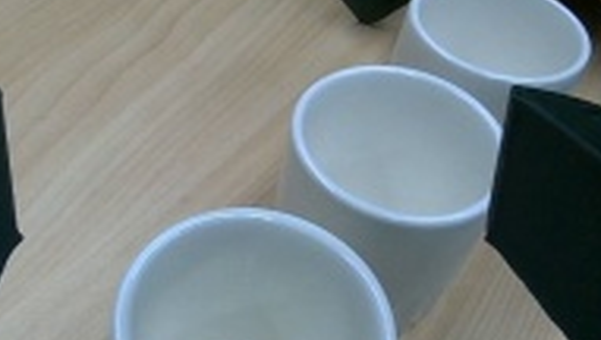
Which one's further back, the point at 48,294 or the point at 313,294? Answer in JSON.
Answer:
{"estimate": "point at 48,294"}
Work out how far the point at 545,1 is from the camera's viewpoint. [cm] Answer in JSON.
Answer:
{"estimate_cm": 26.1}
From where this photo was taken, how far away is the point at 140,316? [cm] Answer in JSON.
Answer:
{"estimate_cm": 16.0}
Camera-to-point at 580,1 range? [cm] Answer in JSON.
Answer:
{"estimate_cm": 38.3}
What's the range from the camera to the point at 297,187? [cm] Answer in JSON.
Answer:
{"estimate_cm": 19.5}
